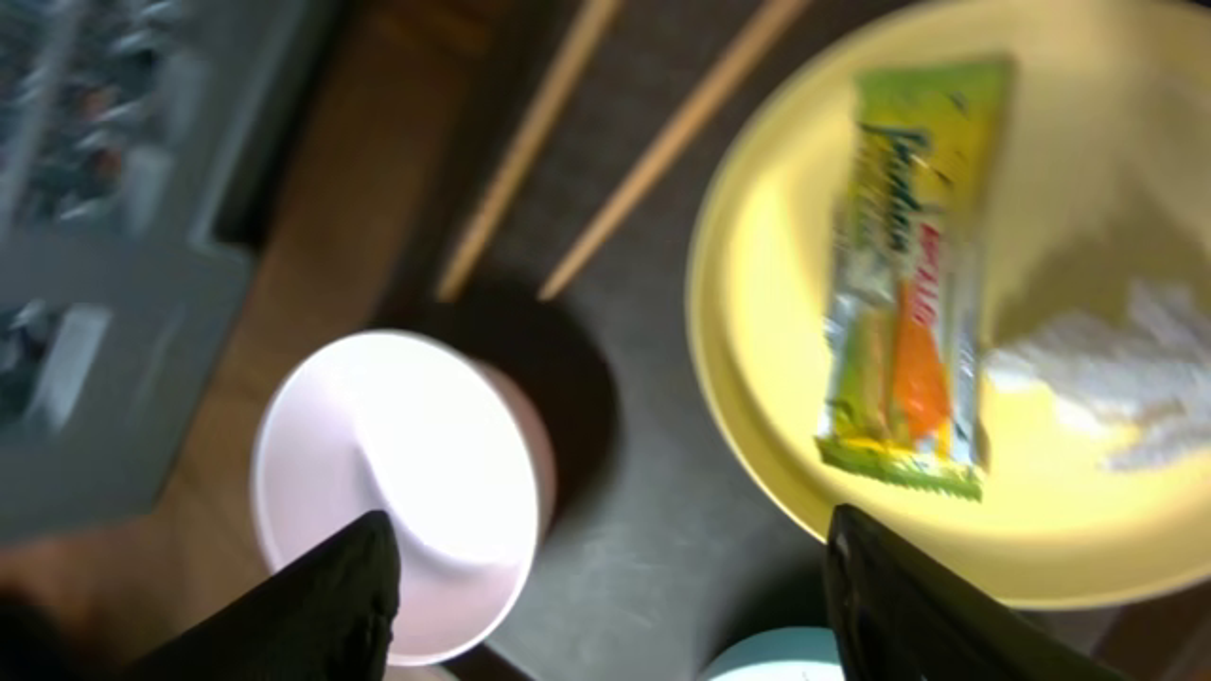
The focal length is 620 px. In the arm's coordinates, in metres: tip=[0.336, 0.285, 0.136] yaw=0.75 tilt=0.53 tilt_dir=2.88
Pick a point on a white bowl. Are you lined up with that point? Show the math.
White bowl: at (402, 428)
Where the gripper would land: (713, 436)
Gap right in the picture ≈ -0.131 m
Gap up in the picture ≈ -0.003 m
Picture right, in the arm's axes = (cos(yaw), sin(yaw)) = (cos(0.75), sin(0.75)) = (0.732, 0.682)
Picture up, in the arm's axes = (-sin(yaw), cos(yaw)) = (-0.682, 0.732)
Move = gap right * picture right + gap up * picture up = -0.131 * (0.732, 0.682) + (-0.003) * (-0.682, 0.732) = (-0.094, -0.092) m
Goal = tip + move = (0.336, 0.285) + (-0.094, -0.092) = (0.242, 0.193) m
Distance to move = sqrt((-0.094)^2 + (-0.092)^2) = 0.132 m
Lined up (within 0.02 m)? 0.132 >= 0.02, so no
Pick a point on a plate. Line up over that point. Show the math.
Plate: at (1083, 538)
Where the gripper would land: (713, 436)
Gap right in the picture ≈ 0.115 m
Gap up in the picture ≈ -0.025 m
Picture right, in the arm's axes = (cos(yaw), sin(yaw)) = (cos(0.75), sin(0.75)) = (0.732, 0.682)
Picture up, in the arm's axes = (-sin(yaw), cos(yaw)) = (-0.682, 0.732)
Move = gap right * picture right + gap up * picture up = 0.115 * (0.732, 0.682) + (-0.025) * (-0.682, 0.732) = (0.101, 0.060) m
Goal = tip + move = (0.336, 0.285) + (0.101, 0.060) = (0.437, 0.345) m
Distance to move = sqrt(0.101^2 + 0.060^2) = 0.117 m
Lined up already (within 0.02 m)? 0.117 >= 0.02, so no
